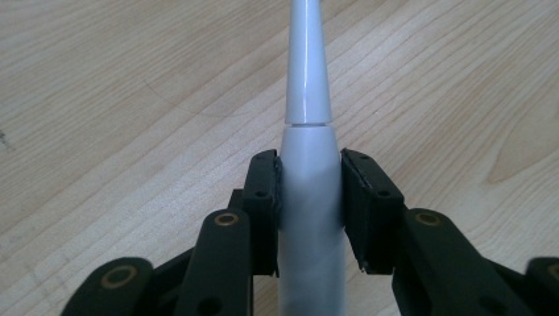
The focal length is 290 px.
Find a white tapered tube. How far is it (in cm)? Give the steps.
Position in the image: (307, 99)
Edge pixels: (281, 158), (339, 157)
Apparent span = √((339 − 281)² + (158 − 157)²) = 58 px
Real span ≈ 1.9 cm
Distance = focal length × real span / apparent span = 290 × 1.9 / 58 = 9.5 cm
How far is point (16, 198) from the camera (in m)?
0.137
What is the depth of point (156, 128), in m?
0.143
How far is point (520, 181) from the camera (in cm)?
14.5
